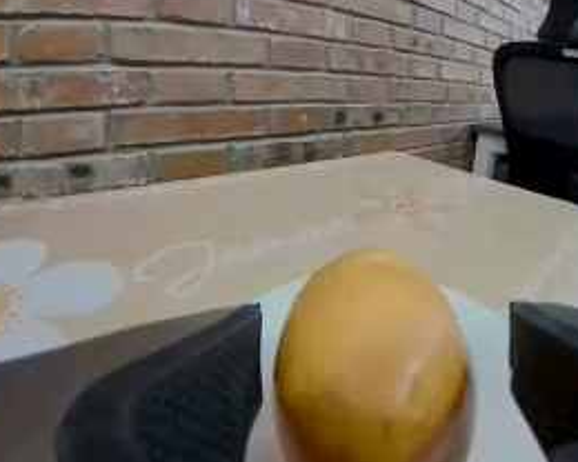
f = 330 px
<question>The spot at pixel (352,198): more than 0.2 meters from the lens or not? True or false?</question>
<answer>True</answer>
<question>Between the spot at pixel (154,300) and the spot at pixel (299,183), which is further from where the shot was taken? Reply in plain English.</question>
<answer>The spot at pixel (299,183).</answer>
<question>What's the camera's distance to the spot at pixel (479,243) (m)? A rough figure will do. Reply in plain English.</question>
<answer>About 0.26 meters.</answer>
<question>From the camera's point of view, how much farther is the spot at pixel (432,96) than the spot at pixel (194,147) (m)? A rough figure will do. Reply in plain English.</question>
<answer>Roughly 0.23 meters.</answer>
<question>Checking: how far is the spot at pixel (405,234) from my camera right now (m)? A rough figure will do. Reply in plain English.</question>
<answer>I'd estimate 0.28 meters.</answer>
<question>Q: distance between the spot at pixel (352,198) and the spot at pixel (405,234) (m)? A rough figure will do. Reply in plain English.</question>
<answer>It's about 0.09 meters.</answer>
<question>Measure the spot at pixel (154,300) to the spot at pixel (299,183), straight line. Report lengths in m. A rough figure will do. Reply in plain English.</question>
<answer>My estimate is 0.23 meters.</answer>
